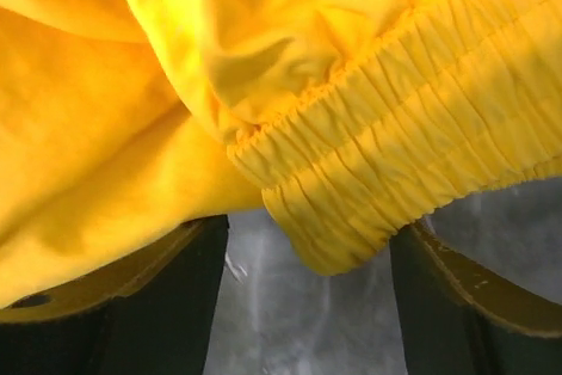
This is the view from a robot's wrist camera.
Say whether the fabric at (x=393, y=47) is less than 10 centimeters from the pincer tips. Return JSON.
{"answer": true}

